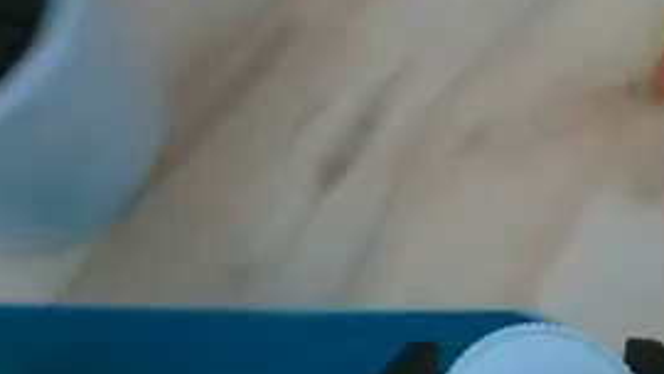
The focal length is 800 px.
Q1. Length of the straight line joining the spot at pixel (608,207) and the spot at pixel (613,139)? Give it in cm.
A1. 2.7 cm

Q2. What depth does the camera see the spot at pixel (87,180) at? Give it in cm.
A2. 25.8 cm

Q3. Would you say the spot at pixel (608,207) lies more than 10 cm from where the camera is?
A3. Yes

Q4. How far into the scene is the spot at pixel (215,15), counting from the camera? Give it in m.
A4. 0.321 m

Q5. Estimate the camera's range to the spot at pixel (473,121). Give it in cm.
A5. 28.6 cm

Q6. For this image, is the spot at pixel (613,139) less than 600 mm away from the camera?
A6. Yes

